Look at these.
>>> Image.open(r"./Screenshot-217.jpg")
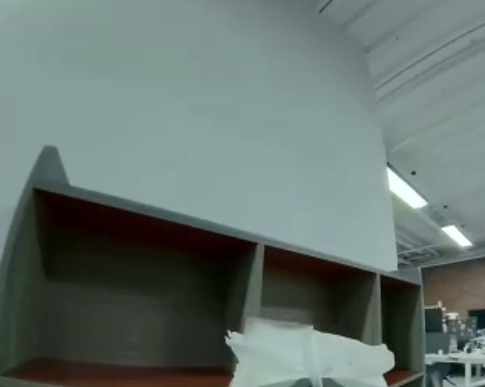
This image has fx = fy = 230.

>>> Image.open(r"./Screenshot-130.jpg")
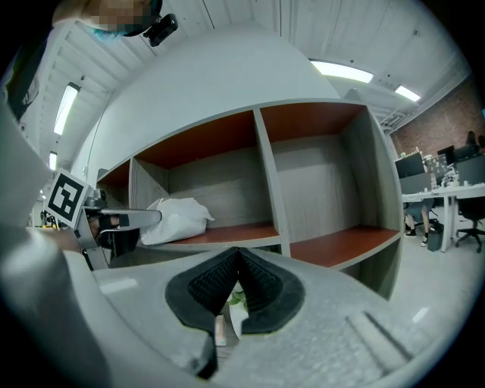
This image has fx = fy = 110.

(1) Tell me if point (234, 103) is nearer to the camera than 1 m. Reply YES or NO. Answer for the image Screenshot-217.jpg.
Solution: YES.
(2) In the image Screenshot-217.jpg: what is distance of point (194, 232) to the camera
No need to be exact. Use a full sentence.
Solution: Along the camera's viewing axis, point (194, 232) is 0.32 m out.
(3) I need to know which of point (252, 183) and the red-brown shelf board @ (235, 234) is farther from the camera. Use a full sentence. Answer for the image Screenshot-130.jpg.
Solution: Of point (252, 183) and the red-brown shelf board @ (235, 234), the more distant from the viewpoint is point (252, 183).
